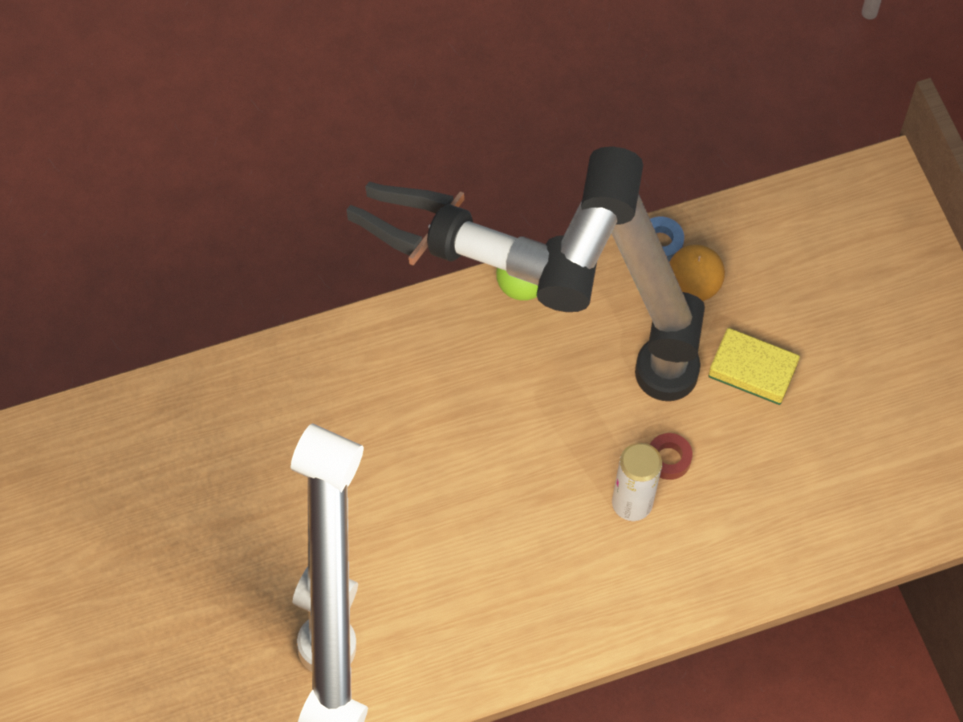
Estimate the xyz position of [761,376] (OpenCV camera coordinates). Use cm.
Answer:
(36.7, 2.0, 378.6)

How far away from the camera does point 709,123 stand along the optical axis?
16.423 ft

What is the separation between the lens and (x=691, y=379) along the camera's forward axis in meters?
3.772

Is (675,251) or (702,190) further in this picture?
(702,190)

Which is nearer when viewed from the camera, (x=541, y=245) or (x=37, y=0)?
(x=541, y=245)

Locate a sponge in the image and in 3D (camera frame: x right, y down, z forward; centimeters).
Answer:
(753, 366), at (35.7, 0.7, 379.2)

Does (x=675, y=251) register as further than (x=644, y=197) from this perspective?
No

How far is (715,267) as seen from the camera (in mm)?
3814

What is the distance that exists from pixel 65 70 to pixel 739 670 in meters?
1.564

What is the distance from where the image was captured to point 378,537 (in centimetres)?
369.5

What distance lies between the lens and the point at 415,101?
5.002 metres

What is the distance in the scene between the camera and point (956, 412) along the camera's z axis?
3.805 m

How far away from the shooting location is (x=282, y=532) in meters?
3.693

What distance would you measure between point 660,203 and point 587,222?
1555 millimetres

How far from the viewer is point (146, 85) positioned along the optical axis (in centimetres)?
499.6

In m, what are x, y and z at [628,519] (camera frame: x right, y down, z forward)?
(0.189, 0.203, 3.710)

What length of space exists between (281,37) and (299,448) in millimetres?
2057

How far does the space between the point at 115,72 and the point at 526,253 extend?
1.763 m
